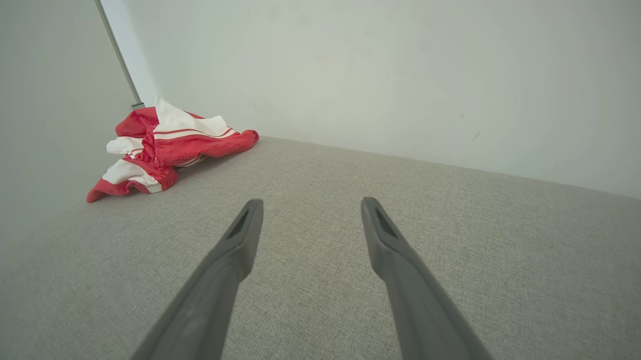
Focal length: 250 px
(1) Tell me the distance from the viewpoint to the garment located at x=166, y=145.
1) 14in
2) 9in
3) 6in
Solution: 1) 14in
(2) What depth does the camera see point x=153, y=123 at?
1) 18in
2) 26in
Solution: 1) 18in
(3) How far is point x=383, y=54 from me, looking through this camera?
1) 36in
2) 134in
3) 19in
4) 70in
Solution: 3) 19in
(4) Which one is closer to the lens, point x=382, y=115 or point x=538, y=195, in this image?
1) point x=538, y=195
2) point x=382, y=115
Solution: 1) point x=538, y=195
